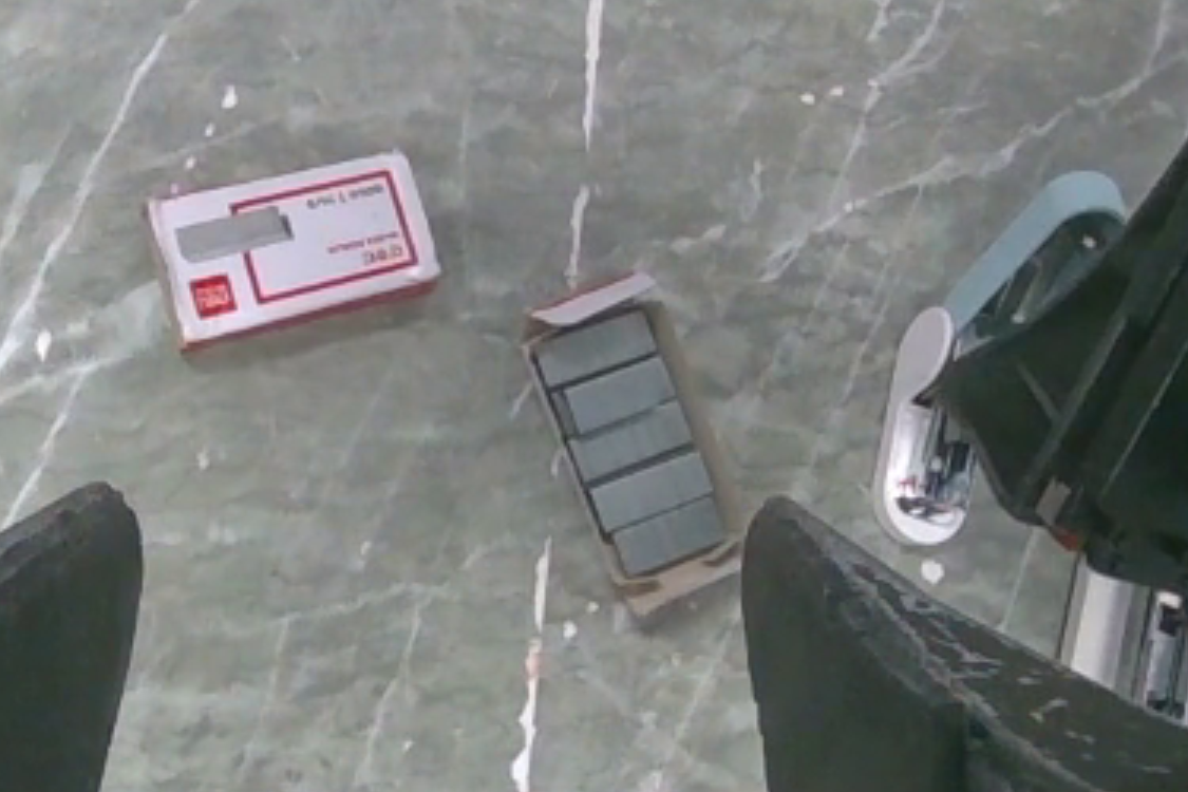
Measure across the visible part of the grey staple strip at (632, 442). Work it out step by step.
Real size ≈ 3.4 cm
Edges: (574, 465), (687, 422)
Size in the image = √((687 - 574)² + (465 - 422)²) = 121 px
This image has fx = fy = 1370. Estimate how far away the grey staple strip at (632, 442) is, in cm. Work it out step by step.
Depth = focal length × real size / size in the image = 1370 × 3.4 / 121 = 38.5 cm
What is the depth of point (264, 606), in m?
0.345
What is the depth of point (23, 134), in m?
0.352
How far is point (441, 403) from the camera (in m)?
0.367
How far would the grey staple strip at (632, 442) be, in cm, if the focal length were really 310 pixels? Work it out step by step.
Depth = focal length × real size / size in the image = 310 × 3.4 / 121 = 8.7 cm
